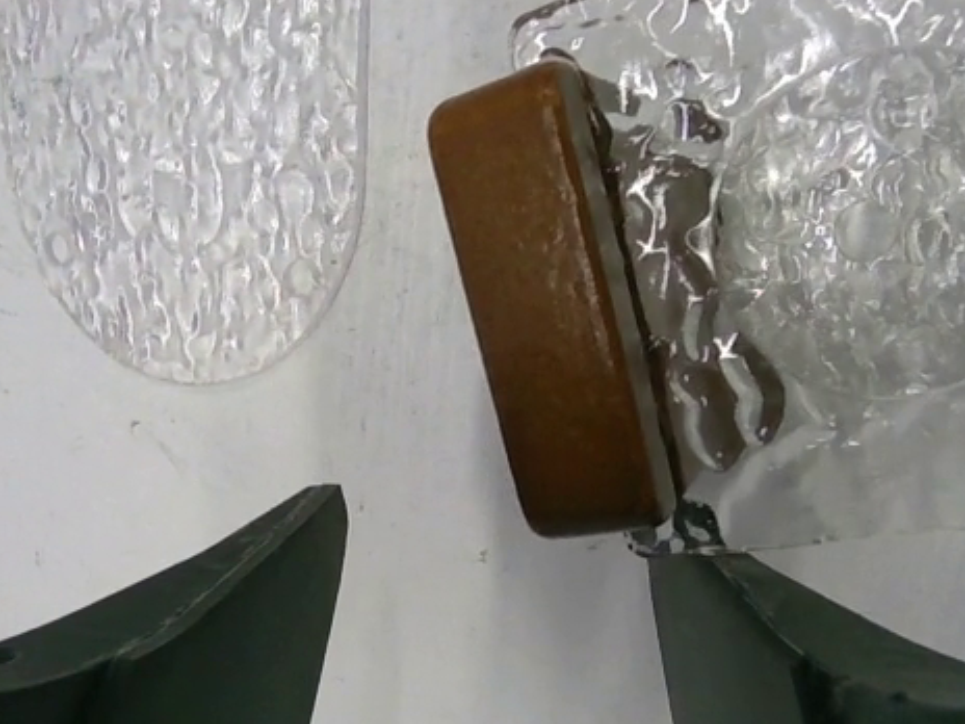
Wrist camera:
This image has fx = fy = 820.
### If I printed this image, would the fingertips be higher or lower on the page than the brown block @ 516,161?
Lower.

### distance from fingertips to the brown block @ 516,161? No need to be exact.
Roughly 0.07 m.

